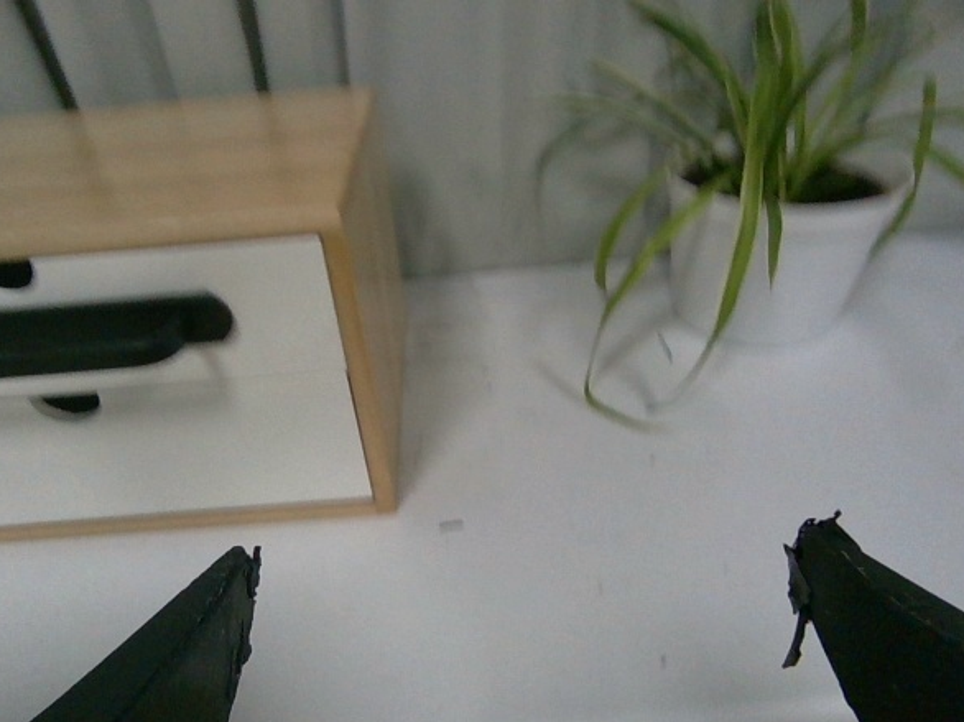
Were the handle at (107, 336) dragged directly away from the gripper, would it drift right or left in this view? Answer in JSON.
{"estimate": "left"}
Sharing only one half of the picture, right or left, which half would mostly show the handle at (107, 336)? Answer in JSON.
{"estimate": "left"}
